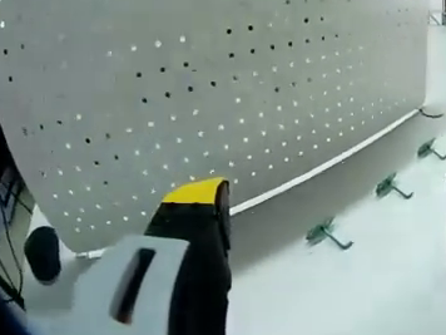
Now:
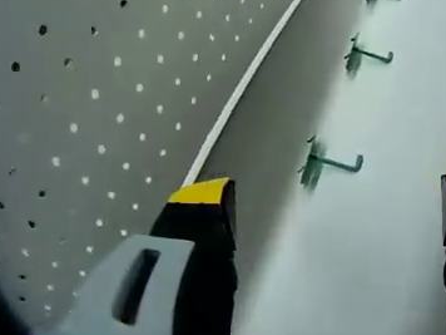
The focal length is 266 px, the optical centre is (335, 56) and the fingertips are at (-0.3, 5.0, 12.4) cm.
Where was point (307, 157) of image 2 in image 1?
[319, 227]
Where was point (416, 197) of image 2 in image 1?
[383, 279]
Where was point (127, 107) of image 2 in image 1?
[212, 150]
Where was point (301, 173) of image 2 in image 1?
[309, 233]
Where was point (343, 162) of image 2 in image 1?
[340, 241]
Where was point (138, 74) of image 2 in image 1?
[229, 137]
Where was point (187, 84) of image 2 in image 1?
[254, 162]
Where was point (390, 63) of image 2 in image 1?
[408, 199]
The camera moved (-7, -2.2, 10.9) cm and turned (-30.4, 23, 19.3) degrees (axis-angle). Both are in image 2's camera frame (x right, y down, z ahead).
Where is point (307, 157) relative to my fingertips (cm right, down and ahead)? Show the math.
Match in image 1: (319, 227)
Lens distortion: too large to triangulate
Estimated depth ≈ 19.1 cm
Right of the camera ≈ -2.2 cm
Down from the camera ≈ 7.7 cm
Offset = (right, down, depth) − fingertips = (-2.2, 7.7, 19.1) − (-0.3, 5.0, 12.4) = (-1.9, 2.7, 6.7) cm
Would the fingertips close on that exact spot? no
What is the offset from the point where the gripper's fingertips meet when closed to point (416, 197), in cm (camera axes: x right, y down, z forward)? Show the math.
Match in image 1: (383, 279)
Lens distortion: too large to triangulate
Estimated depth ≈ 17.3 cm
Right of the camera ≈ 6.1 cm
Down from the camera ≈ 10.6 cm
Offset = (right, down, depth) − fingertips = (6.1, 10.6, 17.3) − (-0.3, 5.0, 12.4) = (6.4, 5.6, 4.9) cm
Would the fingertips close on that exact spot? no
